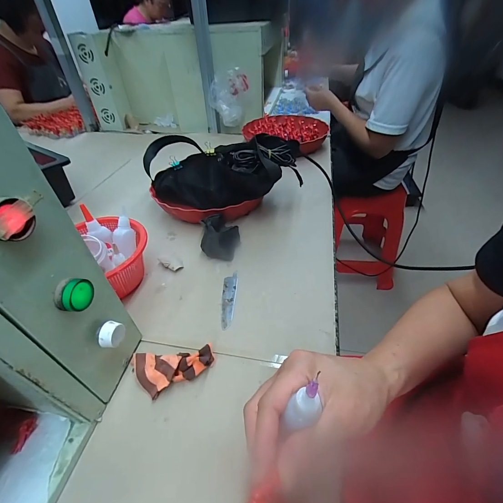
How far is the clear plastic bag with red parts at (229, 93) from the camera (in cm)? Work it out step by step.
Edge pixels: (235, 67), (225, 126)
Physical size: about 18.2 cm
Apparent size = sqrt((235 - 225)^2 + (126 - 67)^2) = 60 px
Focal length: about 280 px
Depth = focal length * physical size / apparent size = 280 * 18.2 / 60 = 84.9 cm
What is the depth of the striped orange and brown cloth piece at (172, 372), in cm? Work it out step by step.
Edge pixels: (134, 370), (214, 360)
Physical size: about 9.2 cm
Apparent size = sqrt((214 - 134)^2 + (370 - 360)^2) = 81 px
Depth = focal length * physical size / apparent size = 280 * 9.2 / 81 = 31.8 cm
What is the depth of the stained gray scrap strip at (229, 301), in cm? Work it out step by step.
Edge pixels: (231, 275), (225, 330)
Physical size: about 8.1 cm
Apparent size = sqrt((231 - 225)^2 + (330 - 275)^2) = 55 px
Depth = focal length * physical size / apparent size = 280 * 8.1 / 55 = 41.2 cm
